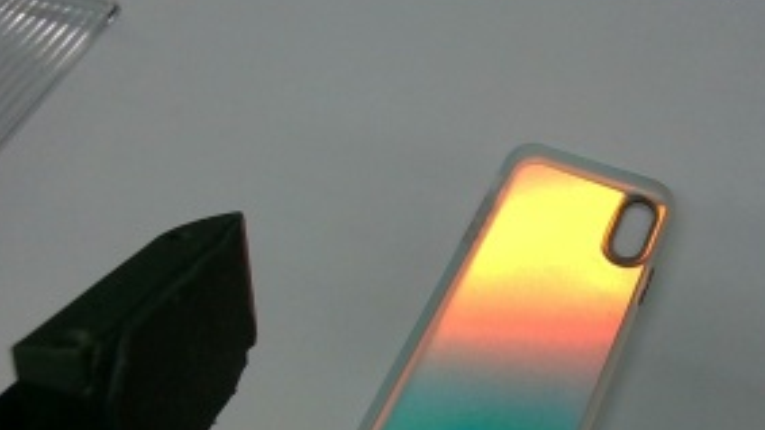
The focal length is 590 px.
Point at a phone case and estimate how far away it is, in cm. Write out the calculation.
Pixel: (482, 415)
Edge pixels: (431, 303), (609, 374)
Apparent size = sqrt((609 - 431)**2 + (374 - 303)**2) = 192 px
True size ~ 7.3 cm
Distance = focal length * true size / apparent size = 590 * 7.3 / 192 = 22.4 cm
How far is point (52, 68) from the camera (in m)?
0.35
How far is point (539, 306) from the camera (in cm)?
22.9
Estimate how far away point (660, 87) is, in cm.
26.9
